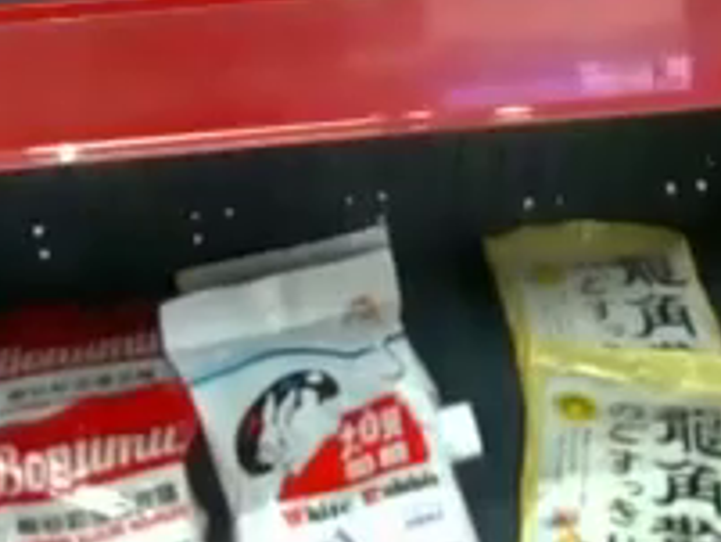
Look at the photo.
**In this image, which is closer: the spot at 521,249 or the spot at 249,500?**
The spot at 249,500

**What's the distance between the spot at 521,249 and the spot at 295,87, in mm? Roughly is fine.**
500 mm

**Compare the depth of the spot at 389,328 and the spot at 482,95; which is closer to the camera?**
The spot at 482,95

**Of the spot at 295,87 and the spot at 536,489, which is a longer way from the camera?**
The spot at 536,489

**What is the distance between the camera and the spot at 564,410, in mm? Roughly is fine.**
680 mm

